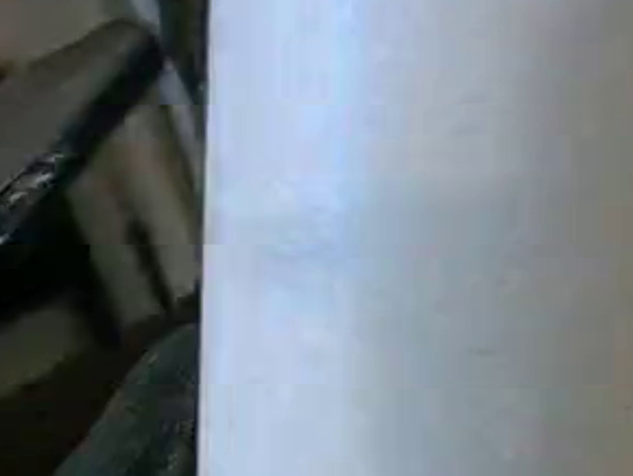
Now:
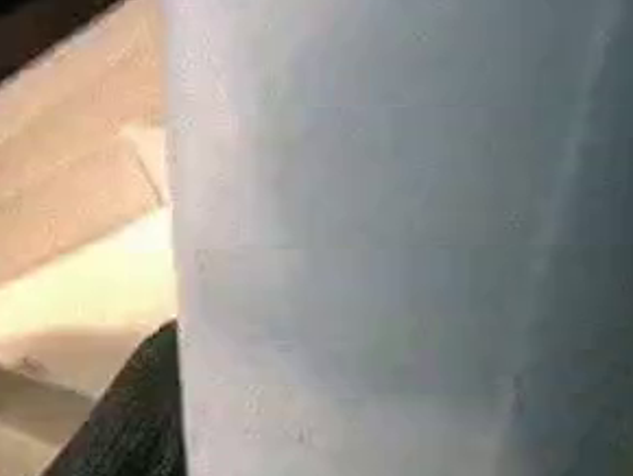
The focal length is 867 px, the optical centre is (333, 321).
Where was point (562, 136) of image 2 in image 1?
out of view
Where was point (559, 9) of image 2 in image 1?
out of view
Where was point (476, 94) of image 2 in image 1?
out of view
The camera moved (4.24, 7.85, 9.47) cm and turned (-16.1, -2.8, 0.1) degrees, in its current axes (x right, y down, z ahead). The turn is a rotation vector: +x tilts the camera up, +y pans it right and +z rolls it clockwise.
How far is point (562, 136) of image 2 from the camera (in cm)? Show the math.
Same point in image 1: out of view, so can't triangulate
Depth ≈ 4.2 cm
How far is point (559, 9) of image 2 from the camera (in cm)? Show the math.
Same point in image 1: out of view, so can't triangulate
Depth ≈ 3.9 cm
